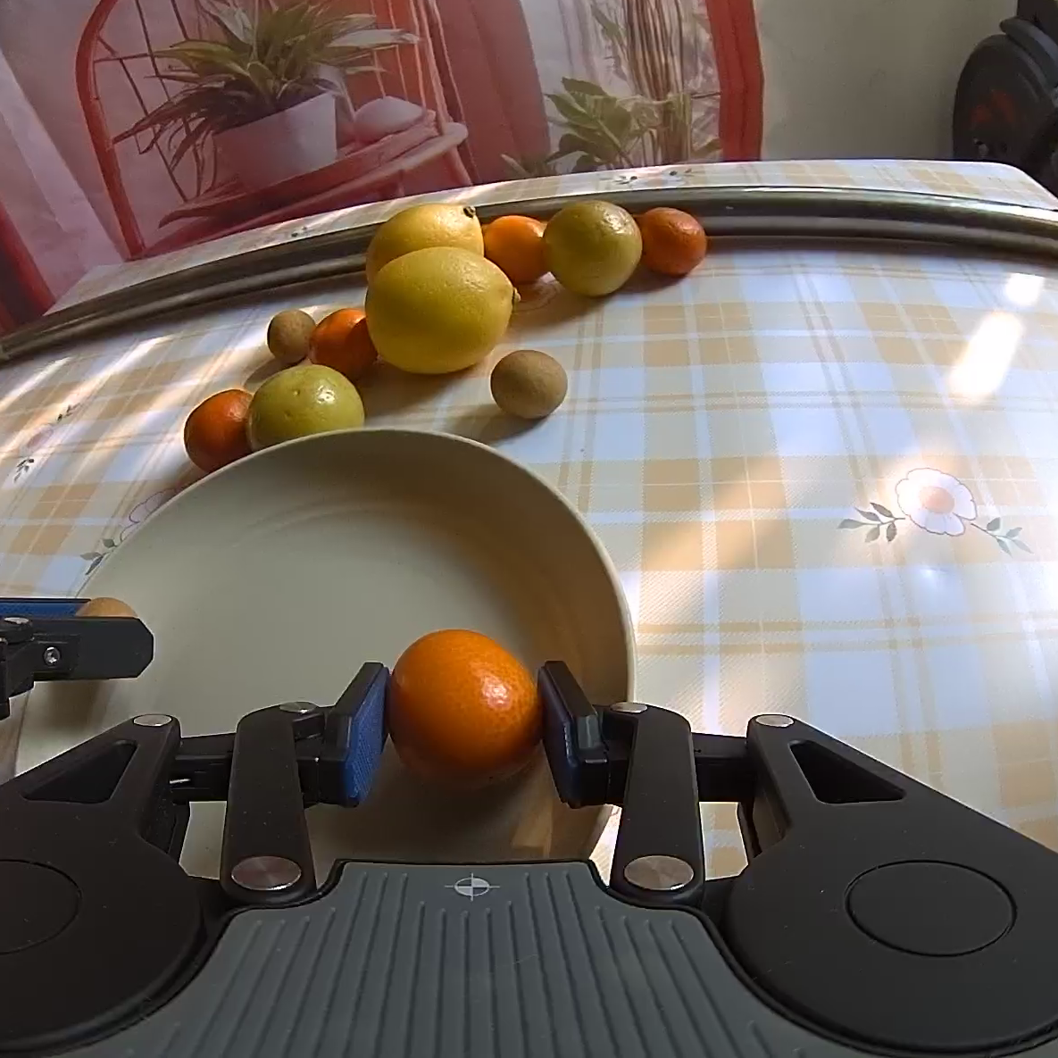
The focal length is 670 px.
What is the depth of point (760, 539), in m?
0.196
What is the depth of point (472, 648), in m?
0.131
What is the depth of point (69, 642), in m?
0.167
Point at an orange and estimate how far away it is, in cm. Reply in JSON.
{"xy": [462, 709], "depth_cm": 12.1}
